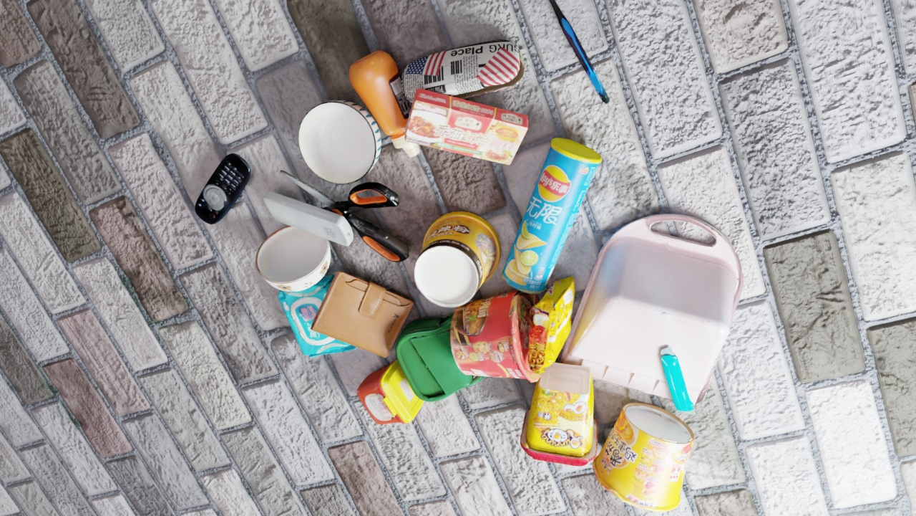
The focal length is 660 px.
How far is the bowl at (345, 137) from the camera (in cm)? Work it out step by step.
Edge pixels: (298, 140), (382, 140)
Actual size ≈ 12.1 cm
Apparent size = 382 − 298 = 84 px
Depth = focal length × actual size ÷ apparent size = 660 × 12.1 ÷ 84 = 95.1 cm
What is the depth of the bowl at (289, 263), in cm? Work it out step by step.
Edge pixels: (255, 259), (331, 259)
Actual size ≈ 11.8 cm
Apparent size = 331 − 255 = 76 px
Depth = focal length × actual size ÷ apparent size = 660 × 11.8 ÷ 76 = 102.5 cm
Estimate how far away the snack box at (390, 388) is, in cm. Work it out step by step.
Edge pixels: (374, 371), (408, 423)
Actual size ≈ 10.2 cm
Apparent size = √((408 − 374)² + (423 − 371)²) = 62 px
Depth = focal length × actual size ÷ apparent size = 660 × 10.2 ÷ 62 = 108.6 cm
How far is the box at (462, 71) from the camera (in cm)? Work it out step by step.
Edge pixels: (402, 84), (522, 60)
Actual size ≈ 15.9 cm
Apparent size = √((522 − 402)² + (84 − 60)²) = 122 px
Depth = focal length × actual size ÷ apparent size = 660 × 15.9 ÷ 122 = 86.0 cm
